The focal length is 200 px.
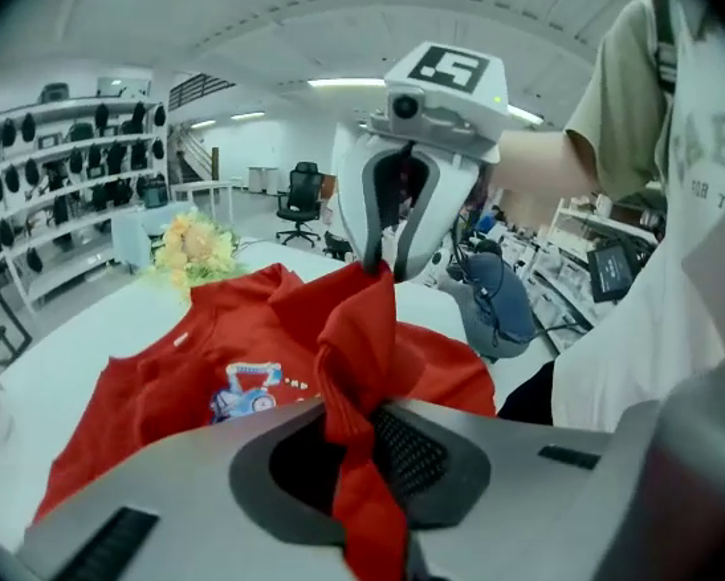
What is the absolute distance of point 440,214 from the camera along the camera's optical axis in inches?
4.38

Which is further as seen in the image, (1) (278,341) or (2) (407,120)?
(1) (278,341)

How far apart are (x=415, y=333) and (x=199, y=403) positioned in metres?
0.266

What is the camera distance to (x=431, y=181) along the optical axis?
0.118 m

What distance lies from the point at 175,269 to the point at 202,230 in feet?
0.283

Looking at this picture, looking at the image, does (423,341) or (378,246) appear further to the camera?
(423,341)

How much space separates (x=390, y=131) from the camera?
0.129 m

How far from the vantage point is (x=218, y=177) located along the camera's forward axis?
413.7cm

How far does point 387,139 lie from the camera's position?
0.131m

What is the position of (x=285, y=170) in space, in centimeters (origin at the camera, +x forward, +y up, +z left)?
(464.7, 320.6, 203.0)

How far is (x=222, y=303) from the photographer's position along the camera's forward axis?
0.797 ft

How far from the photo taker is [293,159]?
451.9 cm

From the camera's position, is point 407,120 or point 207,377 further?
point 207,377

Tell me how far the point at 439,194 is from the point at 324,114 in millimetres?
5740

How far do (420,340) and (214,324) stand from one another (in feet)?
0.921

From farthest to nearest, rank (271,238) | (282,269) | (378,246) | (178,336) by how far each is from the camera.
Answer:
(271,238), (282,269), (178,336), (378,246)

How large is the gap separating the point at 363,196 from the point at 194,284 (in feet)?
1.128

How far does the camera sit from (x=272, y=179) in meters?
4.650

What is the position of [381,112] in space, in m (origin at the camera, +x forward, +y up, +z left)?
(0.122, 0.136, -0.015)

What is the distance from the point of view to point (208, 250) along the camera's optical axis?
0.301 m

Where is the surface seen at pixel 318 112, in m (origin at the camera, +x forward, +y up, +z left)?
(3.858, 4.368, 1.048)

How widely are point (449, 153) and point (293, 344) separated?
238 mm

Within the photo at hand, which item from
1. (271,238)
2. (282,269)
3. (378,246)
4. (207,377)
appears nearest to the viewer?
(378,246)
